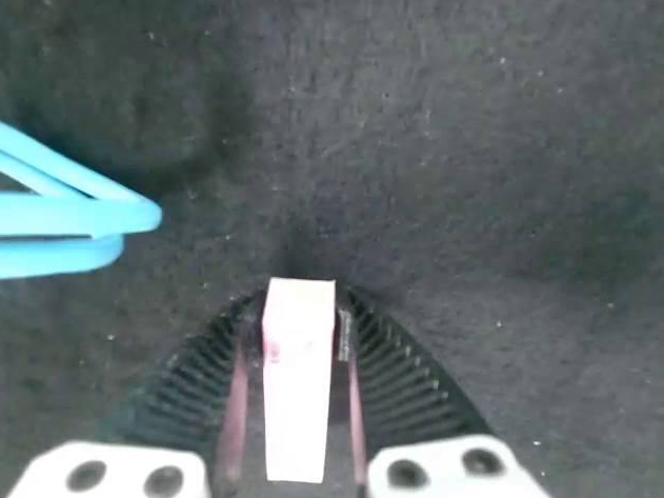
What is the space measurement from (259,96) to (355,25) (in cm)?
2.6

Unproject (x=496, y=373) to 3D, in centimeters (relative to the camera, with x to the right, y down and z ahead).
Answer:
(4.7, 3.6, 13.6)

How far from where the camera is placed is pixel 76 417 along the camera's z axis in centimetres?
14.9

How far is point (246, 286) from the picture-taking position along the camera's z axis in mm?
128

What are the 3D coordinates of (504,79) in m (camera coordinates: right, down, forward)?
(0.038, -0.037, 0.104)

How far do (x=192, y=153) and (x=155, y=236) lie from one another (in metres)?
0.025

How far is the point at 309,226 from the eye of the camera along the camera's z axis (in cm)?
12.0

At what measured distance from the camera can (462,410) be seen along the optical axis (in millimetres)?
88

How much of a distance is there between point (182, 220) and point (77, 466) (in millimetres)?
62

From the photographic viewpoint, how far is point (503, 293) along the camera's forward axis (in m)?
0.125

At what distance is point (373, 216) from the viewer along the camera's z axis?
118mm

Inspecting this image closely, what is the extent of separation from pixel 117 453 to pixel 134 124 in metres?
0.072

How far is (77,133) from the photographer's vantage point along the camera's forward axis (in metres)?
0.113

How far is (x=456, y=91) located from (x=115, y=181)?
84mm

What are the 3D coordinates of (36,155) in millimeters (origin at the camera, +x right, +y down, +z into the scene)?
(-66, -21, 107)

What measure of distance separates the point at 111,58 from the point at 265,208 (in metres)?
0.047

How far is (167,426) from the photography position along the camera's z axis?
0.275 ft

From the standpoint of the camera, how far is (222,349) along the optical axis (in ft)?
0.342
